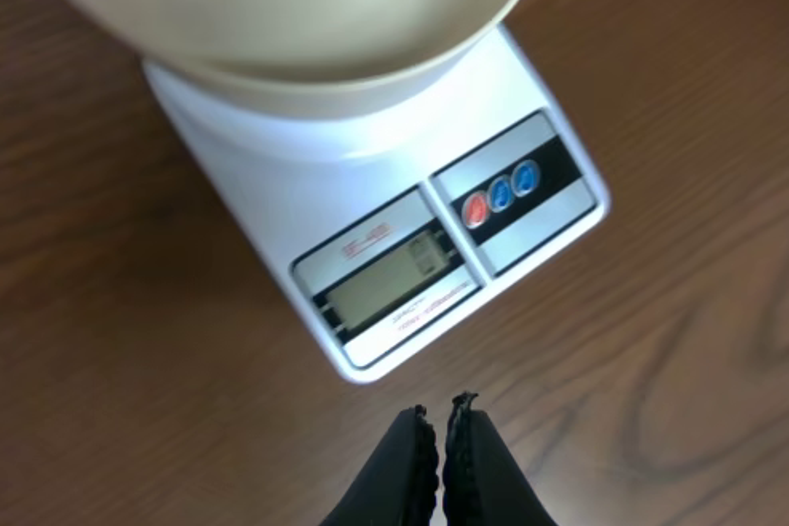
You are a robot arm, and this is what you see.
Could you tell me the width of the display?
Something like 19 mm.
